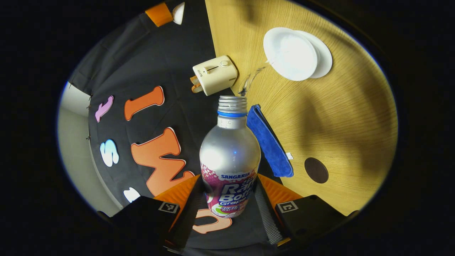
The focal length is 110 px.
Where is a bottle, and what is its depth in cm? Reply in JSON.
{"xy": [229, 152], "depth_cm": 8.6}
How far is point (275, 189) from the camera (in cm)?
9.1
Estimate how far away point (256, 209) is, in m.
0.434
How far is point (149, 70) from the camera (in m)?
0.419
